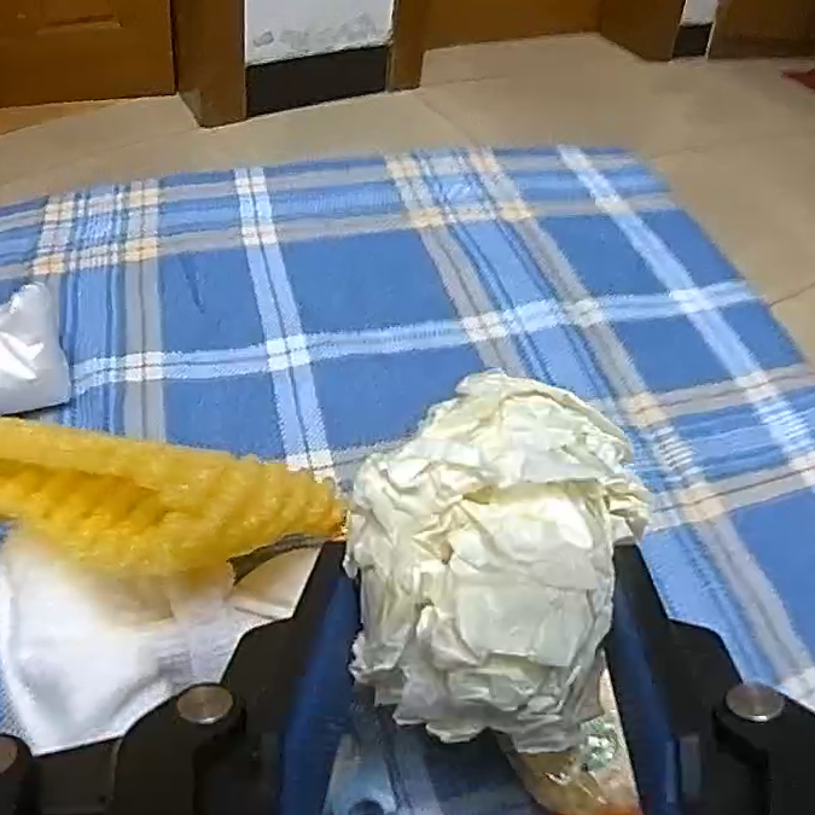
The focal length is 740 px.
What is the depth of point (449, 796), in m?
0.144
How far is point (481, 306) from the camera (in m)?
0.260
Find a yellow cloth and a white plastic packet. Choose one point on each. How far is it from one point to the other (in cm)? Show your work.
Yellow cloth: at (139, 510), depth ≈ 10.8 cm
White plastic packet: at (488, 525), depth ≈ 9.8 cm
Difference across the image ≈ 5.6 cm
Depth difference = 10.8 - 9.8 = 1.0 cm
Distance = sqrt(difference across the image^2 + depth difference^2) = sqrt(5.6^2 + 1.0^2) = 5.7 cm
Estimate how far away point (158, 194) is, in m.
0.286
